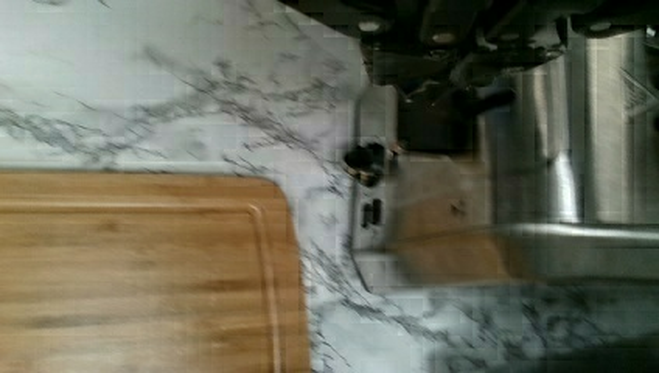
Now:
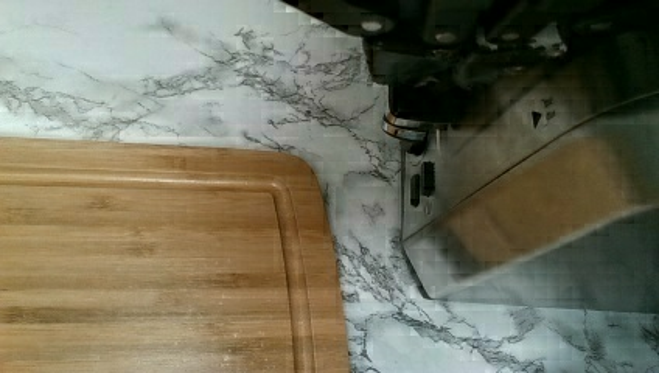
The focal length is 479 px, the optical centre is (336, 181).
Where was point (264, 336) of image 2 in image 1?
[246, 327]
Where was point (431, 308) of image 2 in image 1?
[371, 297]
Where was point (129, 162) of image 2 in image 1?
[130, 190]
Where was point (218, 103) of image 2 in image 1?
[200, 129]
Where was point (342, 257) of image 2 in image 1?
[303, 258]
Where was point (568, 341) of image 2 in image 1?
[468, 315]
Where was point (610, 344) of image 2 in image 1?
[497, 316]
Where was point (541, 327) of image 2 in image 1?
[449, 305]
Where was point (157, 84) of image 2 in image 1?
[146, 111]
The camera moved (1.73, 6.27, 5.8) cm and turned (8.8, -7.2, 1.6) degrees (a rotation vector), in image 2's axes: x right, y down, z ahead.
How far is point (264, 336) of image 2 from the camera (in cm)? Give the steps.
Match in image 1: (246, 327)
Lens distortion: small
With the camera's turn undone = (246, 327) rotated by (-8.8, 7.2, -1.6) degrees = (309, 411)
Parallax in y = 411 - 336 = 75 px
Pixels from centre = 411 - 181 = 230 px
Depth = (focal length * move down - pixels from centre * move ahead) / parallax = (479 * 6.27 - 230 * 5.8) / 75 = (3003.33 - 1334) / 75 = 1669.33 / 75 = 22.3 cm
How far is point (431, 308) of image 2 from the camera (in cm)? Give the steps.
Match in image 1: (371, 297)
Lens distortion: small
With the camera's turn undone = (371, 297) rotated by (-8.8, 7.2, -1.6) degrees = (441, 380)
Parallax in y = 380 - 308 = 72 px
Pixels from centre = 380 - 181 = 199 px
Depth = (focal length * move down - pixels from centre * move ahead) / parallax = (479 * 6.27 - 199 * 5.8) / 72 = (3003.33 - 1154.2) / 72 = 1849.13 / 72 = 25.7 cm
